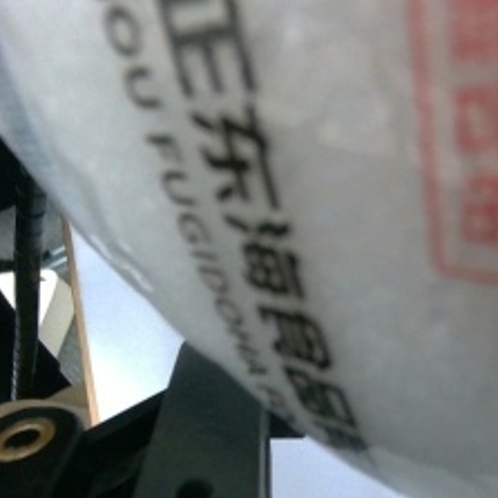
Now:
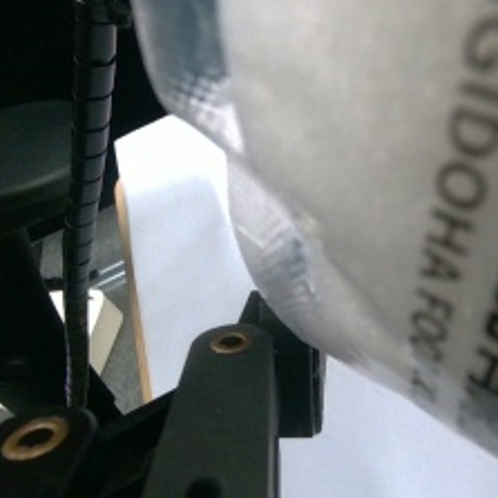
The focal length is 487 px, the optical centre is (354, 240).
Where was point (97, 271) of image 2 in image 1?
[49, 251]
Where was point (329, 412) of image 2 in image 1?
hidden
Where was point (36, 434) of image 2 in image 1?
on the gripper
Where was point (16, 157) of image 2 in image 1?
out of view
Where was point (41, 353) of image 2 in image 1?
out of view
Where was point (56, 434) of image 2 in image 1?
on the gripper
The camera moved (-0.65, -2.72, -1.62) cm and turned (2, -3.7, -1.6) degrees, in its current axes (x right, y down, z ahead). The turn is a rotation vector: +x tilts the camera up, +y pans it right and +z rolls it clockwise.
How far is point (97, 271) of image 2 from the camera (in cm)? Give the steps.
Match in image 1: (49, 251)
Lens distortion: small
With the camera's turn undone = (49, 251) rotated by (-2, 3.7, 1.6) degrees = (90, 260)
Parallax in y = 260 - 271 = -11 px
Pixels from centre = 260 - 240 = 20 px
Depth = (focal length · move down - pixels from centre · move ahead) / parallax = (487 · (-2.72) - 20 · (-1.62)) / (-11) = (-1324.64 - (-32.4)) / (-11) = -1292.24 / (-11) = 117.5 cm
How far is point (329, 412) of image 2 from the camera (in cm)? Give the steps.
Match in image 1: hidden, so can't triangulate
Estimated depth ≈ 20.9 cm
